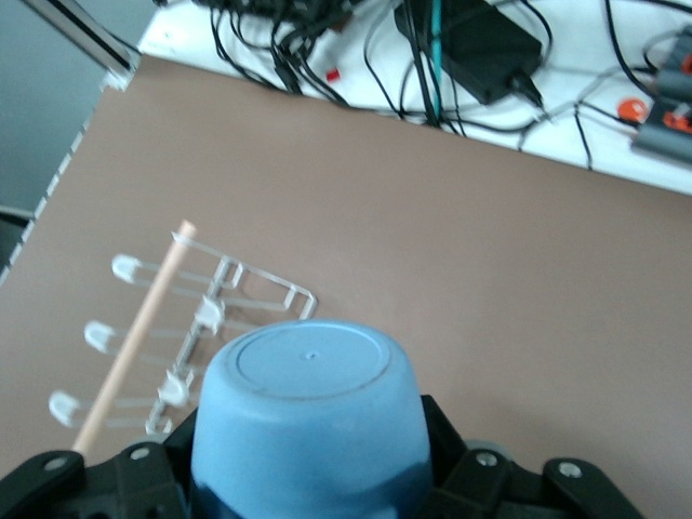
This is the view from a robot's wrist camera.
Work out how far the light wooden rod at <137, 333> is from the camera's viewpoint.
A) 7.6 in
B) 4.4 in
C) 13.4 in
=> C
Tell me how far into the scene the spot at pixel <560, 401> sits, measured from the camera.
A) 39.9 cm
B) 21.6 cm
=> A
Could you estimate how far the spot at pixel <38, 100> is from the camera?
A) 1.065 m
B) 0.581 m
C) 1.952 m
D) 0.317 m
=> C
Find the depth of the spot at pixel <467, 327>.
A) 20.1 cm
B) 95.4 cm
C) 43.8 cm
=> C
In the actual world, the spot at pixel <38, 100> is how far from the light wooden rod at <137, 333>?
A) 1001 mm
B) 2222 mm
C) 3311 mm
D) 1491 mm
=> B
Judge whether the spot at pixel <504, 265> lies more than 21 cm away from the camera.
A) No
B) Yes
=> B
